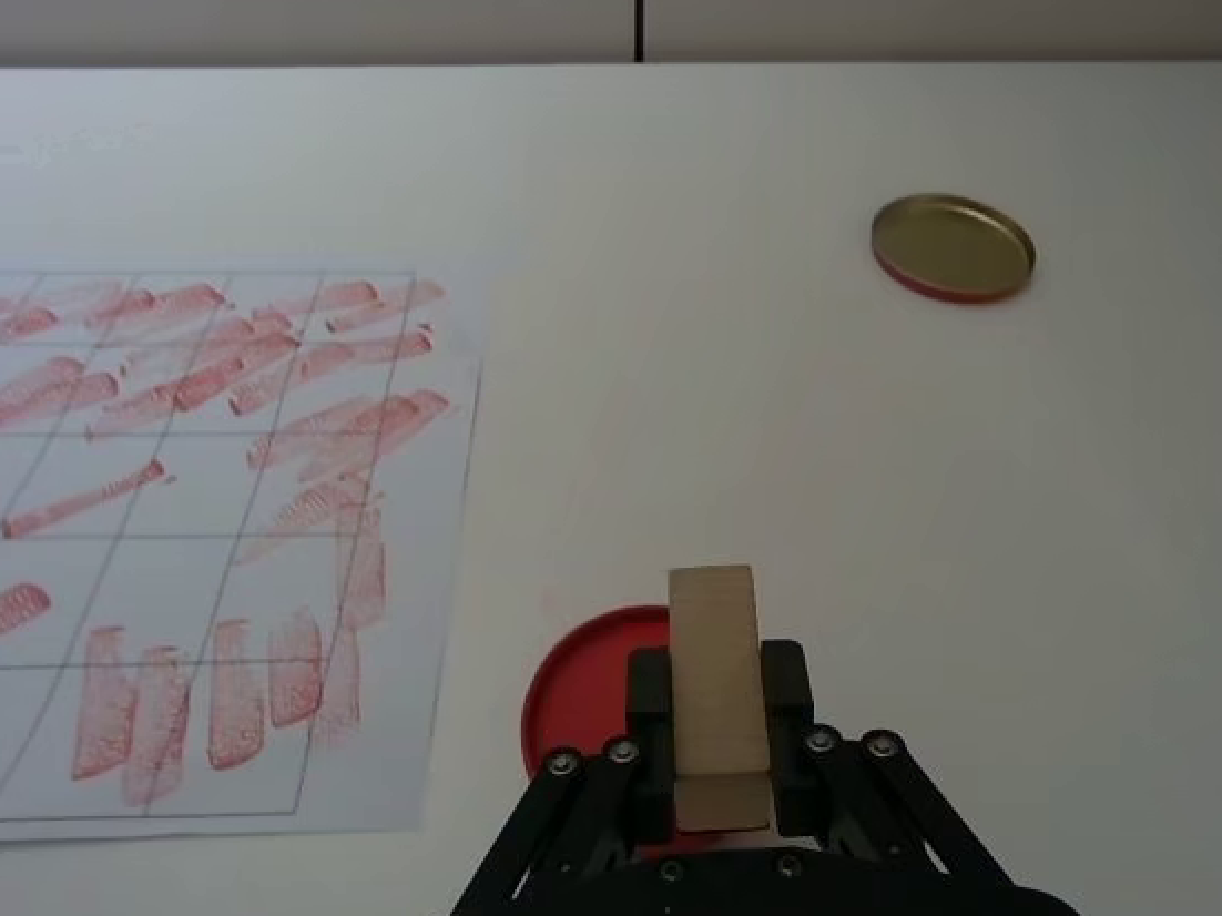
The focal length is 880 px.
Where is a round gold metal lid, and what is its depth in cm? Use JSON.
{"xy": [948, 247], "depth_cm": 35.1}
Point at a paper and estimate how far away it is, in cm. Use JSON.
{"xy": [229, 451], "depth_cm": 26.6}
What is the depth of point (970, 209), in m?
0.364
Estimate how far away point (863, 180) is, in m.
0.380
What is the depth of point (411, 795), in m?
0.203
